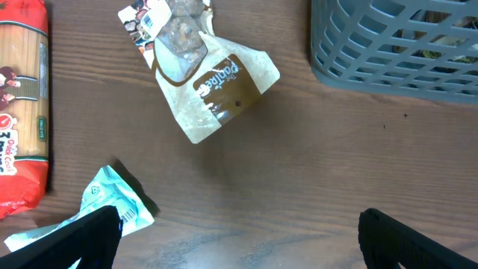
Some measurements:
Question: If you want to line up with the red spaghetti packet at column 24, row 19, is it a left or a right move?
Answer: Left

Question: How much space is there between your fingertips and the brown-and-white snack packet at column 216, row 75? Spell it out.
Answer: Two hundred thirty-nine millimetres

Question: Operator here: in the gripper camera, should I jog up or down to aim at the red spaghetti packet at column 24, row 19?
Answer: Up

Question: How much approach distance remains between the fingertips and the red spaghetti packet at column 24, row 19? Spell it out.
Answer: Two hundred eighty-two millimetres

